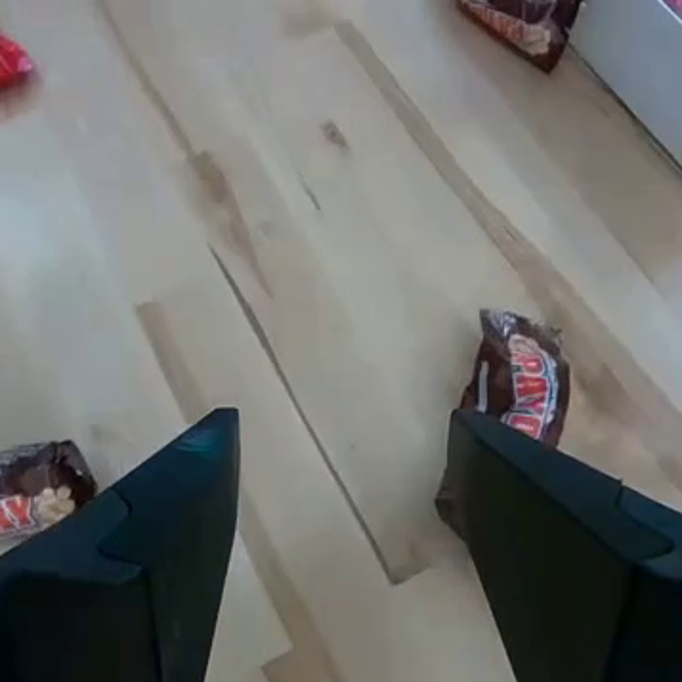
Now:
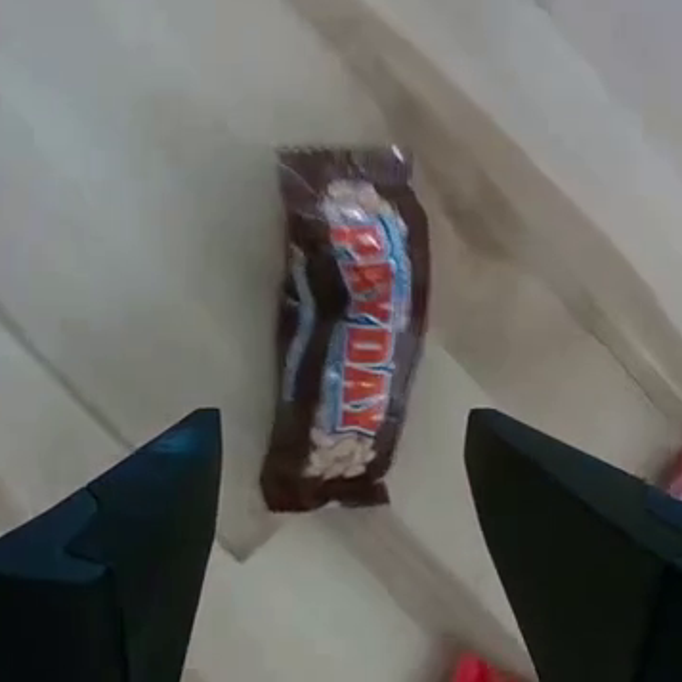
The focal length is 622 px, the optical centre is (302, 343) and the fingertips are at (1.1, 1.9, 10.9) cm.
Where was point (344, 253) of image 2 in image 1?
[517, 368]
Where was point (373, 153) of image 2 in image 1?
[537, 325]
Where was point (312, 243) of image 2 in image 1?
[496, 360]
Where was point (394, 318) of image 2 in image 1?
[545, 412]
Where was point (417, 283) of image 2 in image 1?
[560, 399]
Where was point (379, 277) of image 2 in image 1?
[538, 387]
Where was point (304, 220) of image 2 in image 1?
[493, 345]
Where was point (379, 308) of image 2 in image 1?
[535, 405]
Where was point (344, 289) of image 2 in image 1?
[512, 391]
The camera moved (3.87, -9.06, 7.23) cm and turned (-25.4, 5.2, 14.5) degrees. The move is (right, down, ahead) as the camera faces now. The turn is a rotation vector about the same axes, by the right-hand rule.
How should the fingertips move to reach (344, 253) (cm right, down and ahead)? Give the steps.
In image 1: (517, 368)
Lens distortion: small
Corrected for the turn = (517, 368) rotated by (25.4, -5.2, -14.5) degrees = (437, 30)
Shift in y = 30 − 253 = -223 px
Pixels from centre = 30 − 343 = -313 px
Depth = (focal length × move down − pixels from centre × move ahead) ÷ shift = (622 × (-9.06) − (-313) × 7.23) ÷ (-223) = (-5635.32 − (-2262.99)) ÷ (-223) = -3372.33 ÷ (-223) = 15.1 cm
Right of the camera = (x − centre x) × depth ÷ focal length = (344 − 302) × 15.1 ÷ 622 = 1.0 cm
Down from the camera = (y − centre y) × depth ÷ focal length = (253 − 343) × 15.1 ÷ 622 = -2.2 cm
Offset = (right, down, depth) − fingertips = (1.0, -2.2, 15.1) − (1.1, 1.9, 10.9) = (-0.1, -4.1, 4.2) cm
Between the fingers? no
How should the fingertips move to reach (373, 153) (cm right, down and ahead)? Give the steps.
In image 1: (537, 325)
Lens distortion: small
Corrected for the turn = (537, 325) rotated by (25.4, -5.2, -14.5) degrees = (452, -28)
Shift in y = -28 − 153 = -181 px
Pixels from centre = -28 − 343 = -371 px
Depth = (focal length × move down − pixels from centre × move ahead) ÷ shift = (622 × (-9.06) − (-371) × 7.23) ÷ (-181) = (-5635.32 − (-2682.33)) ÷ (-181) = -2952.99 ÷ (-181) = 16.3 cm
Right of the camera = (x − centre x) × depth ÷ focal length = (373 − 302) × 16.3 ÷ 622 = 1.9 cm
Down from the camera = (y − centre y) × depth ÷ focal length = (153 − 343) × 16.3 ÷ 622 = -5.0 cm
Offset = (right, down, depth) − fingertips = (1.9, -5.0, 16.3) − (1.1, 1.9, 10.9) = (0.8, -6.9, 5.4) cm
Between the fingers? no
